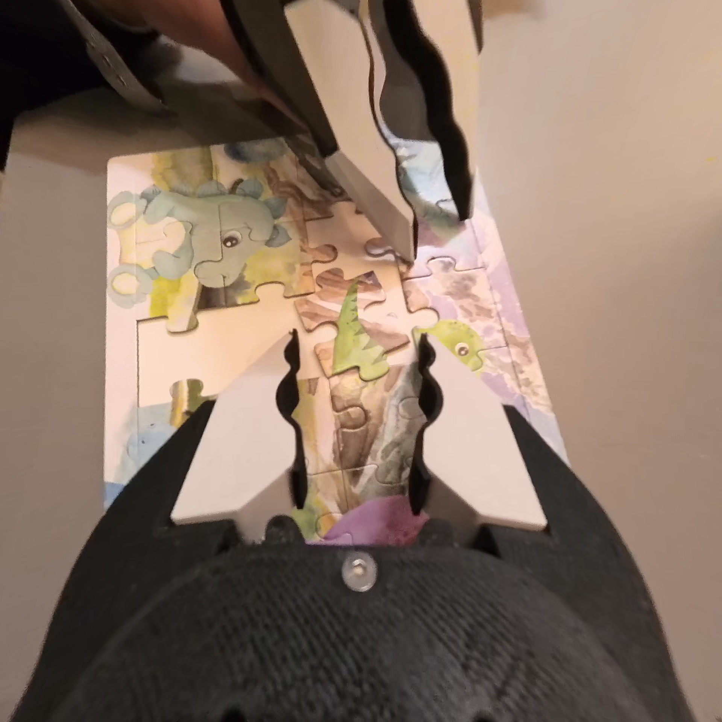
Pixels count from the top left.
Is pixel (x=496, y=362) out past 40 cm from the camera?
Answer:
no
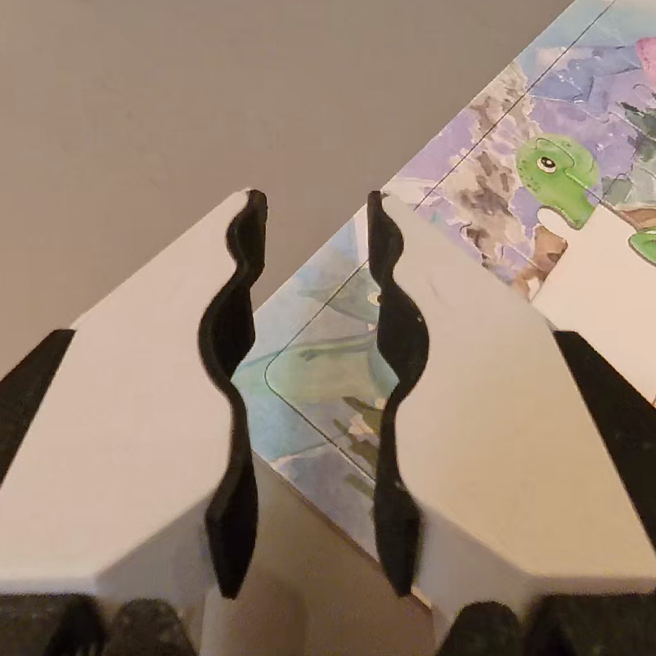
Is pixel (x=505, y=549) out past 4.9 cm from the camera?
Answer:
yes
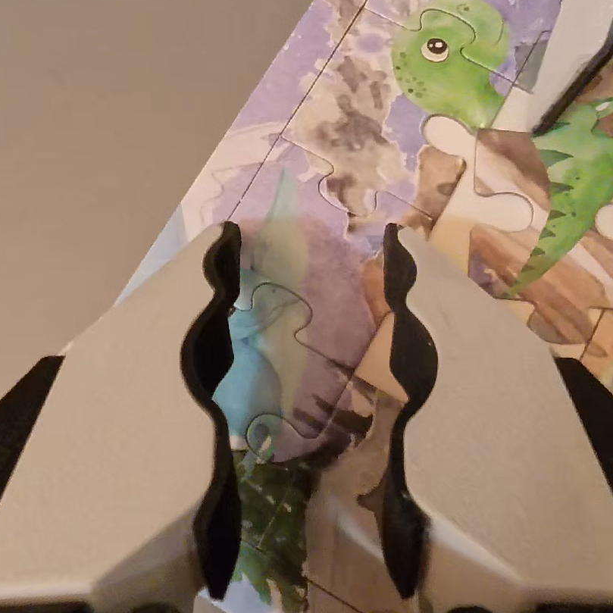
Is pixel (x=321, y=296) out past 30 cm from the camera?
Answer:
no
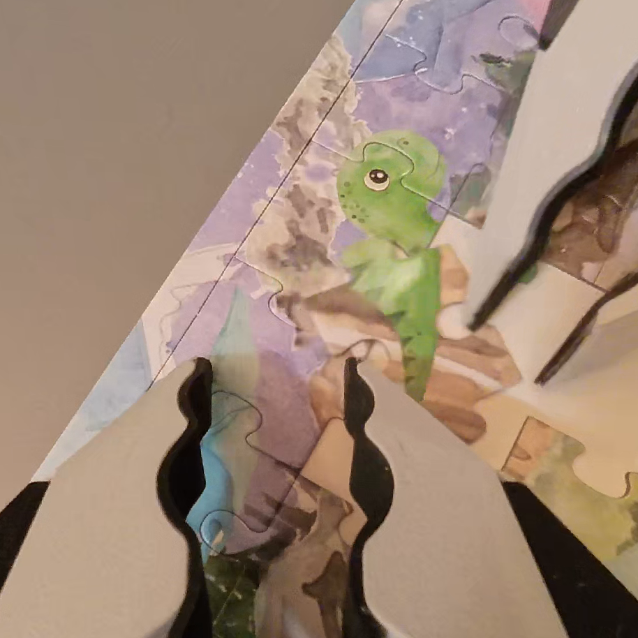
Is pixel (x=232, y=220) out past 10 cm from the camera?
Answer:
yes
